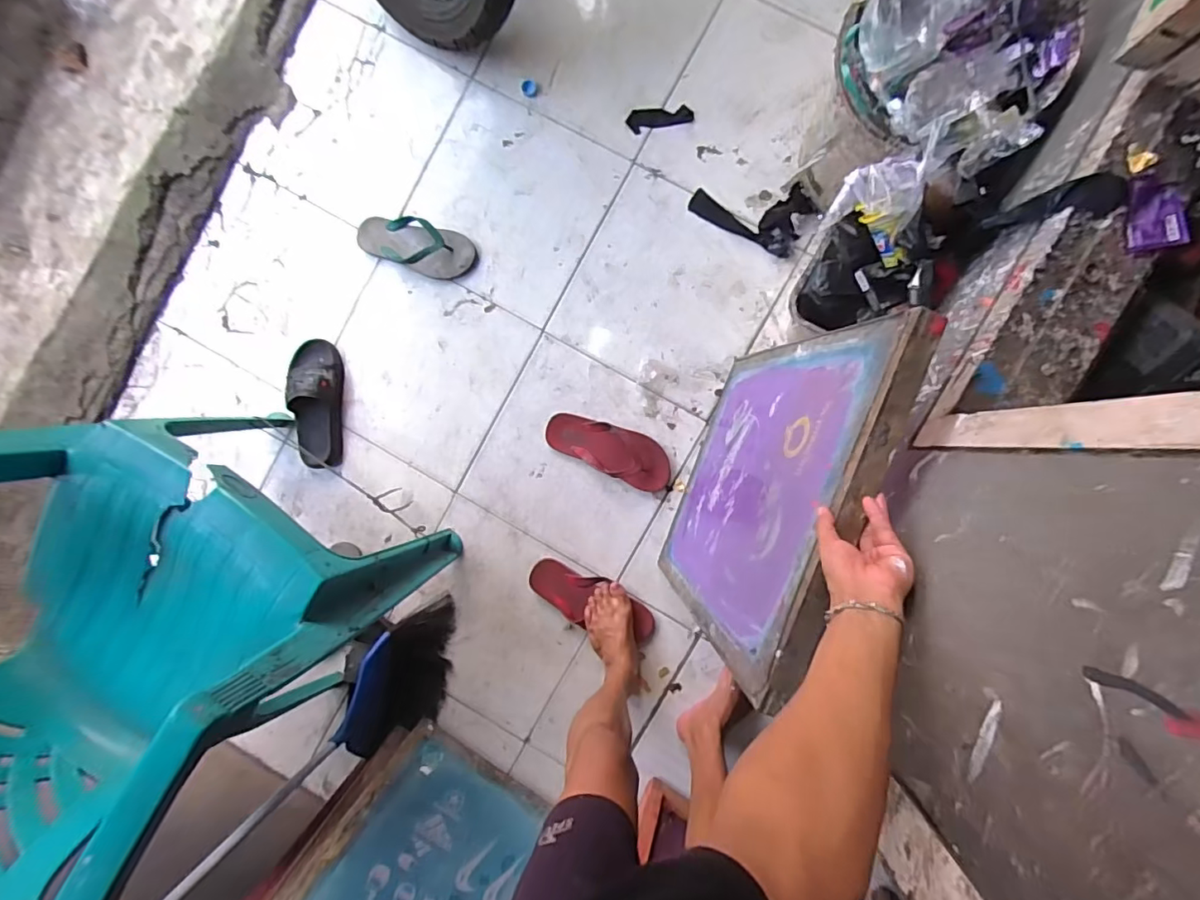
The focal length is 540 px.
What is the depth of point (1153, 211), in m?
0.559
